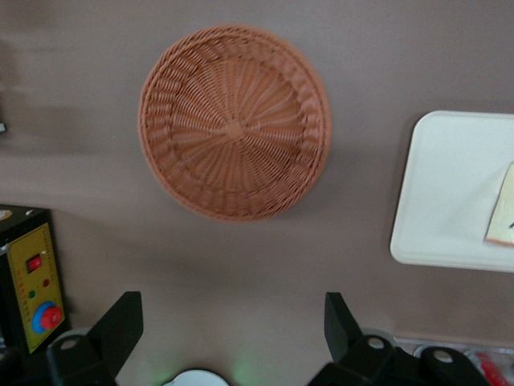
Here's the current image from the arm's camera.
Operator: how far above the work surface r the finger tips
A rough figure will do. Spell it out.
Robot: thirty-eight centimetres
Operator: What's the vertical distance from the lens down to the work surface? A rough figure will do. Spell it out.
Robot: fifty-two centimetres
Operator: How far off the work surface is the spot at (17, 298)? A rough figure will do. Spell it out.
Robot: eleven centimetres
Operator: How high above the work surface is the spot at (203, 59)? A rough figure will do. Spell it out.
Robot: two centimetres
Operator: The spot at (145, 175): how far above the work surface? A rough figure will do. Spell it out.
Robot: zero centimetres
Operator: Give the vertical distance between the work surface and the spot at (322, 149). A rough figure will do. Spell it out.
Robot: five centimetres
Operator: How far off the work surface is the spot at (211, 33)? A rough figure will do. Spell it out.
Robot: five centimetres
